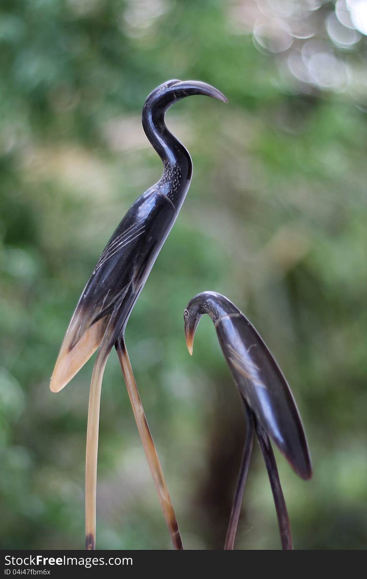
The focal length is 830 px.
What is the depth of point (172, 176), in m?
0.378
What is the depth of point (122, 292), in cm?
37.7
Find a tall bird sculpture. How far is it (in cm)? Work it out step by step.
Pixel: (127, 288)
Opposite edges: (89, 545), (169, 83)
Span in pixels = √((169 - 89)² + (545 - 83)²) = 469 px
True span ≈ 21.4 cm
Distance from the camera = focal length × true span / span in pixels = 830 × 21.4 / 469 = 37.9 cm
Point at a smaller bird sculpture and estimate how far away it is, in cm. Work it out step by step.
Pixel: (257, 402)
Opposite edges: (220, 295), (291, 548)
Span in pixels = √((291 - 220)² + (548 - 295)²) = 263 px
True span ≈ 11.3 cm
Distance from the camera = focal length × true span / span in pixels = 830 × 11.3 / 263 = 35.7 cm
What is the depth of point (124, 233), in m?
0.377
